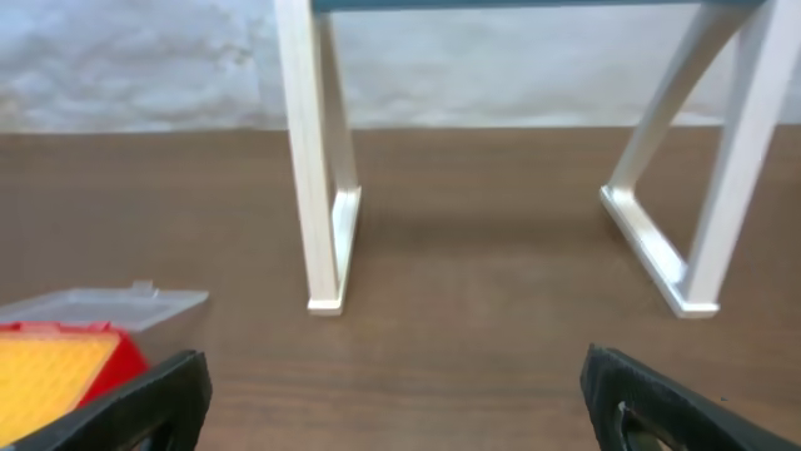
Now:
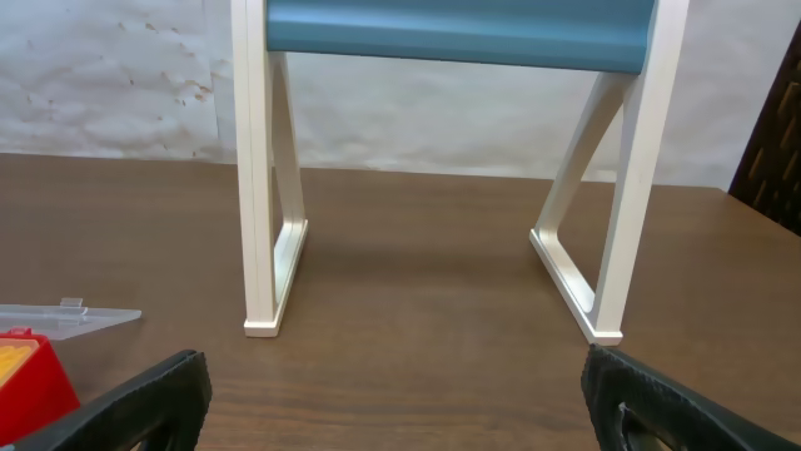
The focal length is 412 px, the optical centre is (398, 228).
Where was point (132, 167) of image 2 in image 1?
[181, 139]
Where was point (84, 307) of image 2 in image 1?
[155, 289]
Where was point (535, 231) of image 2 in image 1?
[606, 188]
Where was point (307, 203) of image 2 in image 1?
[359, 168]
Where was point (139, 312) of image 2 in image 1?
[206, 294]
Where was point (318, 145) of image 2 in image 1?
[365, 104]
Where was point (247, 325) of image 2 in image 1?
[311, 304]
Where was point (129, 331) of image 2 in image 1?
[198, 313]
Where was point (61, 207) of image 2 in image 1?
[121, 186]
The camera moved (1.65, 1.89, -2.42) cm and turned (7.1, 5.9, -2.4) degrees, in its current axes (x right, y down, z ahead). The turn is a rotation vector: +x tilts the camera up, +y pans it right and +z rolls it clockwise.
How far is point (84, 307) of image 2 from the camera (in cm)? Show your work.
Match in image 1: (155, 289)
Lens distortion: small
With the camera's turn undone = (155, 289) rotated by (-7.1, -5.9, 2.4) degrees = (83, 337)
Disparity in y = 337 - 307 = 30 px
Pixels from centre = 337 - 228 = 109 px
Depth = (focal length * move down - pixels from centre * move ahead) / disparity = (412 * 1.89 - 109 * (-2.42)) / 30 = (778.68 - (-263.78)) / 30 = 1042.46 / 30 = 34.7 cm
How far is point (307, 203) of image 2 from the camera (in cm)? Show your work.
Match in image 1: (359, 168)
Lens distortion: small
With the camera's turn undone = (359, 168) rotated by (-7.1, -5.9, 2.4) degrees = (318, 217)
Disparity in y = 217 - 203 = 14 px
Pixels from centre = 217 - 228 = -11 px
Depth = (focal length * move down - pixels from centre * move ahead) / disparity = (412 * 1.89 - (-11) * (-2.42)) / 14 = (778.68 - 26.62) / 14 = 752.06 / 14 = 53.7 cm
